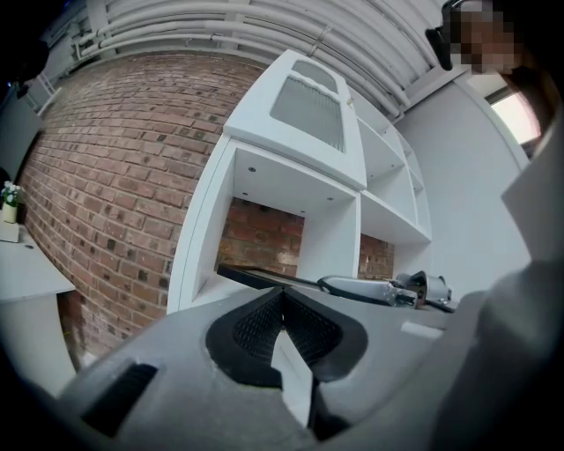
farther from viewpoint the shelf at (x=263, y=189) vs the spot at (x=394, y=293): the shelf at (x=263, y=189)
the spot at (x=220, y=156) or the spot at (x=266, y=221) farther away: the spot at (x=266, y=221)
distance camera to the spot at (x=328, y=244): 12.5 in
